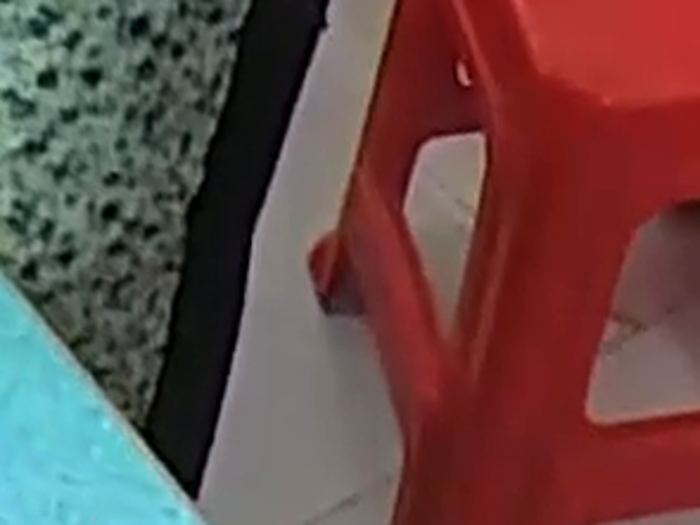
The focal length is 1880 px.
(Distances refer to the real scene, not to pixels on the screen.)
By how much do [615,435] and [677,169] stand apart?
20.5cm

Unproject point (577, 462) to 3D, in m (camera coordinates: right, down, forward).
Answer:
(0.149, 0.130, 1.231)

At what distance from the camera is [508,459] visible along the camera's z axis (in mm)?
1245

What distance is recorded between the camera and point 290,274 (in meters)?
1.653

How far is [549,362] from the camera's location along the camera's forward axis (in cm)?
120.9

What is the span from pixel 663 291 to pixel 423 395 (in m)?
0.281

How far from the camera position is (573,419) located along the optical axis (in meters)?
1.211

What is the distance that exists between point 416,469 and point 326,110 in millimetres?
385

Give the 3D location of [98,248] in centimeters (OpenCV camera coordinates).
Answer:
(-8.4, -0.5, 62.9)

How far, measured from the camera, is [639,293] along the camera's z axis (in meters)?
1.495

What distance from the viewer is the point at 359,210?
1375 millimetres

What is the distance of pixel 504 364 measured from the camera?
4.047 feet

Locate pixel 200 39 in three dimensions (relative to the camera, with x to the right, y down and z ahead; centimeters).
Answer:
(-4.9, -7.4, 61.9)

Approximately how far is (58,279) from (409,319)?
2.336ft

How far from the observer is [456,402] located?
128.4 cm

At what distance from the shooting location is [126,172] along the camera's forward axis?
2.037ft

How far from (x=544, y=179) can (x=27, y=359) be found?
0.622 metres
